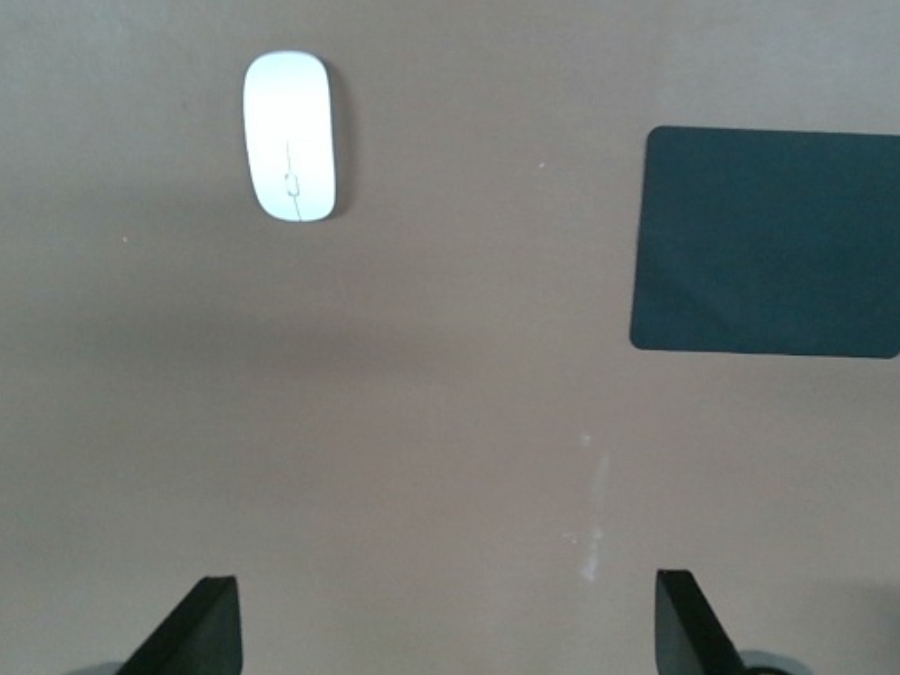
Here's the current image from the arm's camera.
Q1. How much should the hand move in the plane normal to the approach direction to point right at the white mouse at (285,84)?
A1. Left 0.131 meters; up 0.193 meters

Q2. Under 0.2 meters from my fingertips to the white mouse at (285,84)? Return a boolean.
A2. False

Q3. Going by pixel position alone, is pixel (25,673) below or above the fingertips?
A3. Below

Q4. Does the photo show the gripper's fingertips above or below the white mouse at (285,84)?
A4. Below

